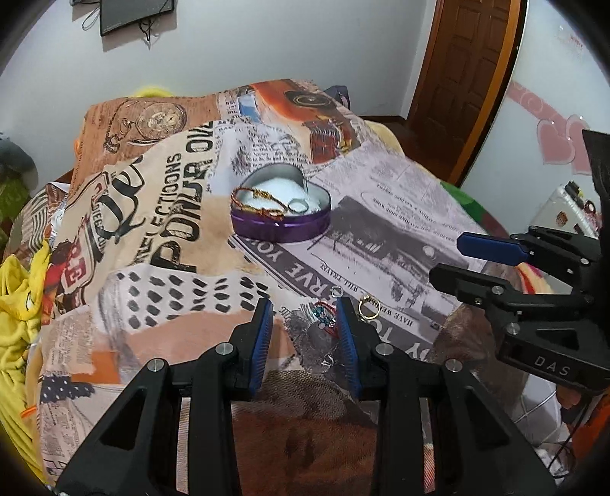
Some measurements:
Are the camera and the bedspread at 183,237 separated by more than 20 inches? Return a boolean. False
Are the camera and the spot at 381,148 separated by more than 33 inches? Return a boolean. False
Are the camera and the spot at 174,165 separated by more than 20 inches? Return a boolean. False
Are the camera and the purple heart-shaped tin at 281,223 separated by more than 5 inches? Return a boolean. True
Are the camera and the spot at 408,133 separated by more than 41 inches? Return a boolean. True
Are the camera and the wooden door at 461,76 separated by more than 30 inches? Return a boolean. True
